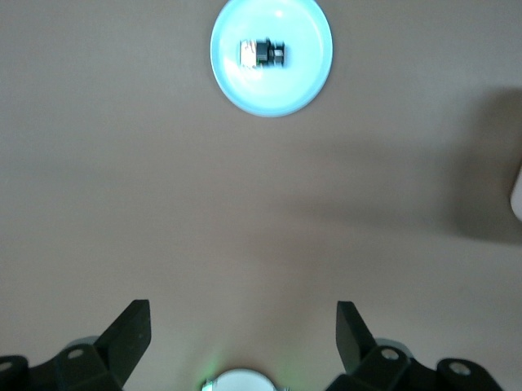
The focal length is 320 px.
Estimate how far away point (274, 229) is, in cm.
57.9
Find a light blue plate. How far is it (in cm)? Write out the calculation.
Pixel: (269, 91)
Endpoints: (210, 58), (332, 58)
Span in pixels = 332 - 210 = 122 px
Actual span ≈ 18.4 cm
Depth = focal length × actual span / span in pixels = 320 × 18.4 / 122 = 48.3 cm
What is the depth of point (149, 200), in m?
0.58
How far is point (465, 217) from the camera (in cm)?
55.1
